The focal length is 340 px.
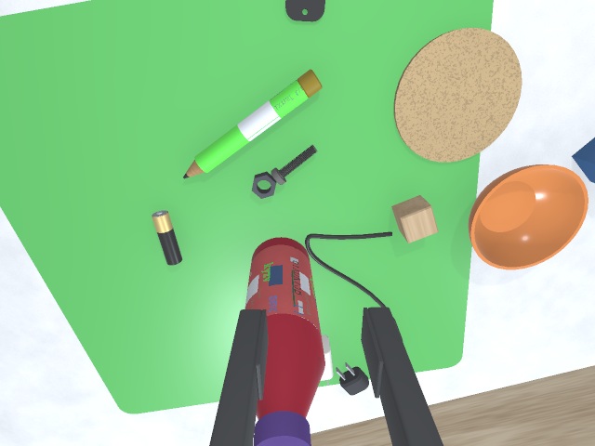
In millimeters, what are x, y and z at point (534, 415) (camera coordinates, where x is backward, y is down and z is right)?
(-596, 340, 417)

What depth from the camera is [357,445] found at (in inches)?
25.19

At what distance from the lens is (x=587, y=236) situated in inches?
13.35

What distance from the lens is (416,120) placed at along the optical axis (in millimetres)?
276

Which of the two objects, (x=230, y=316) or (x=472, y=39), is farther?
(x=230, y=316)

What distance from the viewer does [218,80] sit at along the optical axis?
0.851 feet

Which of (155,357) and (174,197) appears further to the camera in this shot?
(155,357)

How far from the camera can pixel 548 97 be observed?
0.28 m

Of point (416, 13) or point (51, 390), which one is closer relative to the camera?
point (416, 13)

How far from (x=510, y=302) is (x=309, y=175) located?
270 mm

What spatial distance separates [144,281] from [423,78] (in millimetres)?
310

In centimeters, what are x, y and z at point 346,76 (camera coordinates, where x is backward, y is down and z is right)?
(-26.3, -11.4, 3.8)

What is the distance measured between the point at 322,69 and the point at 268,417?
0.24 meters

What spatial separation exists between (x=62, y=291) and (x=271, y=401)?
0.879 ft

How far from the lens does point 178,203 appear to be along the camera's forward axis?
30.2cm

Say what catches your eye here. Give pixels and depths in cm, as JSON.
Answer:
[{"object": "bolt", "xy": [292, 165], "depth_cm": 28.1}, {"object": "nut", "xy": [260, 191], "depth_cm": 29.3}, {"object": "battery", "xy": [166, 237], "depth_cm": 30.0}, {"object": "bottle", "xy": [288, 341], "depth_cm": 20.5}, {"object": "marker", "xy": [256, 124], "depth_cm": 25.9}, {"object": "coaster", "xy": [457, 95], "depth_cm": 26.9}]

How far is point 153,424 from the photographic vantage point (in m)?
0.43

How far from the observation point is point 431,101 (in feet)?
0.89
